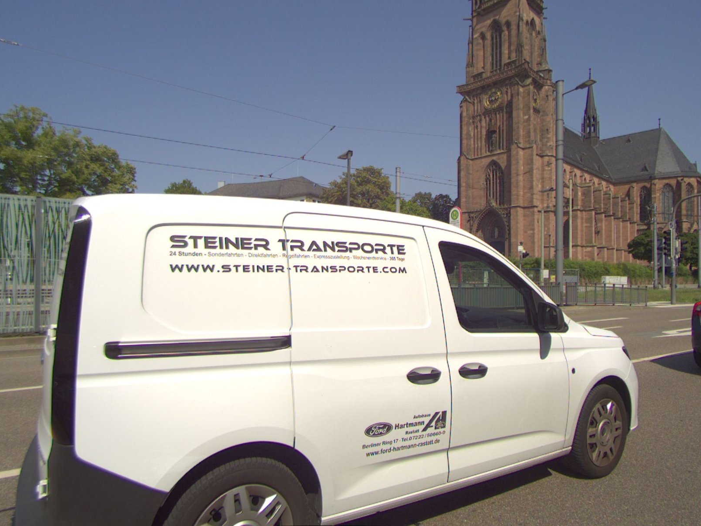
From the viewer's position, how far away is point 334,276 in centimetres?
215

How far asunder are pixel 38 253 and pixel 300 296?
1025 mm

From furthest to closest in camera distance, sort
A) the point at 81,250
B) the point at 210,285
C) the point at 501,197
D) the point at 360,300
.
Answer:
the point at 501,197 → the point at 360,300 → the point at 210,285 → the point at 81,250

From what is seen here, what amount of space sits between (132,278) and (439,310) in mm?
1568

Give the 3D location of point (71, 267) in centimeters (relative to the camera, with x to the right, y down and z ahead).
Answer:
(-104, 1, 156)

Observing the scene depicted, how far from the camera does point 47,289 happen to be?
1553 mm

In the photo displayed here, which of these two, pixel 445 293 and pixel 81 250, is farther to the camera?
pixel 445 293

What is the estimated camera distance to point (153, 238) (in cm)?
172

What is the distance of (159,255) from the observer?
1.72m

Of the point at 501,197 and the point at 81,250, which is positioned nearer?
the point at 81,250

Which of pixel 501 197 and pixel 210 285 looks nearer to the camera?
pixel 210 285

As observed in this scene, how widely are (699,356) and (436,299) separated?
22.0ft

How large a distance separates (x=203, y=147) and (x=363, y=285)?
0.99 metres

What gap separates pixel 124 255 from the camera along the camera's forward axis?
1666 mm

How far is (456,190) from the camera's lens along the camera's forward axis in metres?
77.5

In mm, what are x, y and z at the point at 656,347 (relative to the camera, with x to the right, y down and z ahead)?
(5890, 1568, 8575)

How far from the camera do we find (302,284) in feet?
6.64

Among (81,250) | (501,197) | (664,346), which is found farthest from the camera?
(501,197)

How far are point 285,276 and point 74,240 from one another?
34.0 inches

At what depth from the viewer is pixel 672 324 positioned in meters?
12.2

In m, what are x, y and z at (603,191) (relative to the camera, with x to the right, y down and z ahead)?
(45.51, -12.40, 79.86)

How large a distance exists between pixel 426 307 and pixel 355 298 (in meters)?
0.46

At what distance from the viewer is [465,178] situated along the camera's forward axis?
75265 millimetres
